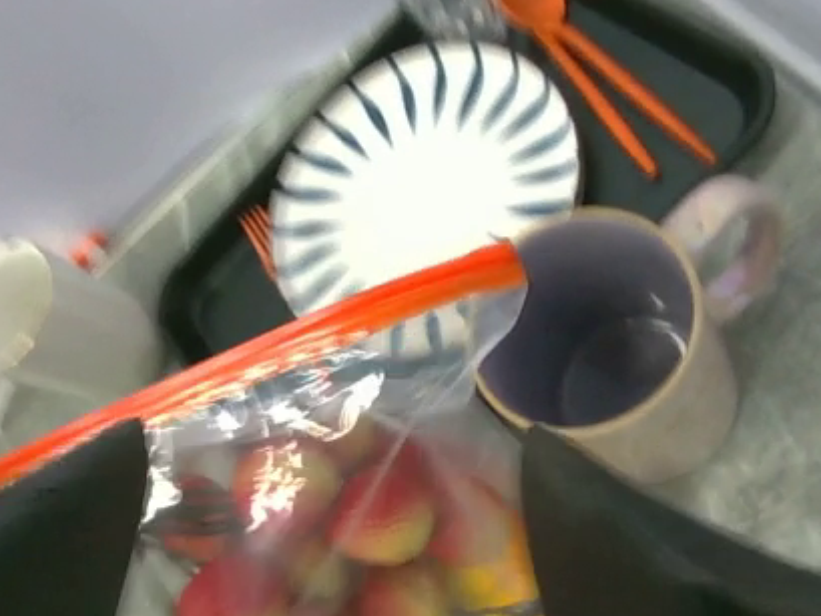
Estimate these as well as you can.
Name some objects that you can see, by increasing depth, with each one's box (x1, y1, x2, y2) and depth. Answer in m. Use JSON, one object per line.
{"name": "beige mug", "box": [476, 175, 783, 484], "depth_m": 0.381}
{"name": "white plate", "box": [271, 42, 580, 359], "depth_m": 0.481}

